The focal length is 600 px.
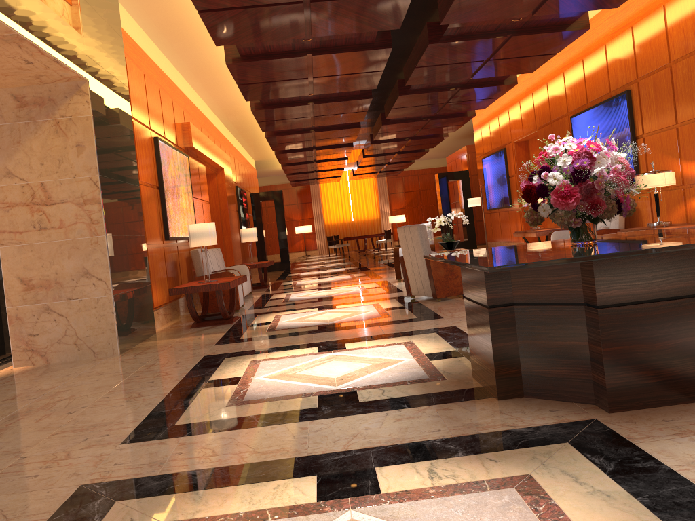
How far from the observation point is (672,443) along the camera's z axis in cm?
235

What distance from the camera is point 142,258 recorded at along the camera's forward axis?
277 inches

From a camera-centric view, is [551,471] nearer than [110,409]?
Yes

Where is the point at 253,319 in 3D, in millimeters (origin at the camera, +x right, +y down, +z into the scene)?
(-1179, 1047, 7544)

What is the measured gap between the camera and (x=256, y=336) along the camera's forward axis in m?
6.21

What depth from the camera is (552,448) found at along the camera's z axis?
2.44 m

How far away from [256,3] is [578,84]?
22.0ft

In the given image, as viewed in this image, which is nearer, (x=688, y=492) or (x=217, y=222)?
(x=688, y=492)

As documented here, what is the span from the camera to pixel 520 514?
1928mm

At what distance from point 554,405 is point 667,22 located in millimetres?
6748

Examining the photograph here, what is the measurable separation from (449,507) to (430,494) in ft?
0.39

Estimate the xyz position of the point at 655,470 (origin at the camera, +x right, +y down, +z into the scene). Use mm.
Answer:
(1092, 831, 2134)

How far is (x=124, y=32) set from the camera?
763cm

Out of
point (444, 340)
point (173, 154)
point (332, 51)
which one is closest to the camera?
point (444, 340)

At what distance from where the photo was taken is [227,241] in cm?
1381

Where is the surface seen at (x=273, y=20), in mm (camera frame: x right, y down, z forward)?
(-788, -2290, 6380)

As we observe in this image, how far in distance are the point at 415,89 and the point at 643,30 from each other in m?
3.79

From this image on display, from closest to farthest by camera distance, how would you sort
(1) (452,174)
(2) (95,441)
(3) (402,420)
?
(3) (402,420) → (2) (95,441) → (1) (452,174)

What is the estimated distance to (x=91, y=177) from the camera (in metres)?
5.93

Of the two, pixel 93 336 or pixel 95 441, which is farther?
pixel 93 336

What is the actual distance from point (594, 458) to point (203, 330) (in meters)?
5.52

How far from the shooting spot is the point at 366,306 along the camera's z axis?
7573 millimetres

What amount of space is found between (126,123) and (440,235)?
2476cm
